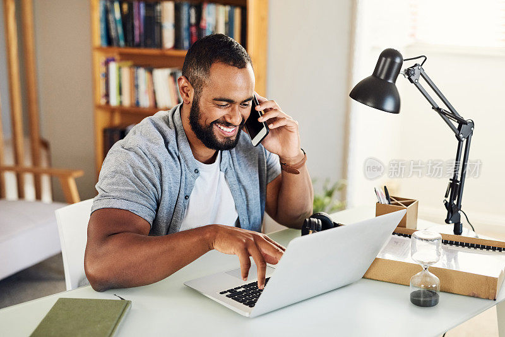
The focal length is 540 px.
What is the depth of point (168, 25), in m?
3.121
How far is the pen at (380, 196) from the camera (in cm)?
151.8
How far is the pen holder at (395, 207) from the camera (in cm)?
150.8
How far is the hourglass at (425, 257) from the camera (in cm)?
115.0
